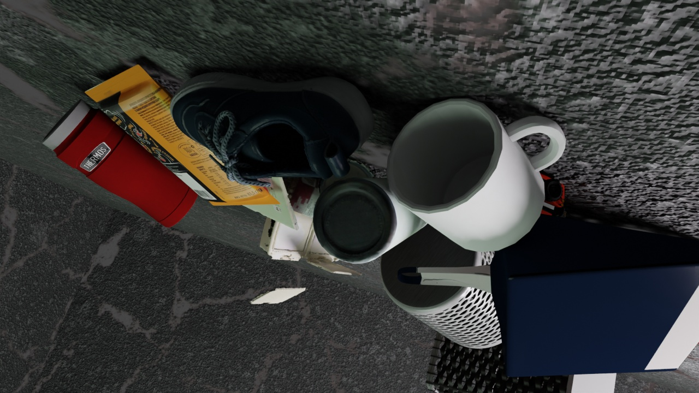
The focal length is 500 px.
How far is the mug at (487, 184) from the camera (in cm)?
38.1
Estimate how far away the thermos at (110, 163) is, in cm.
71.9
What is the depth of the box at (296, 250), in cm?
77.7
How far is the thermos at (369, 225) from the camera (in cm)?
47.9
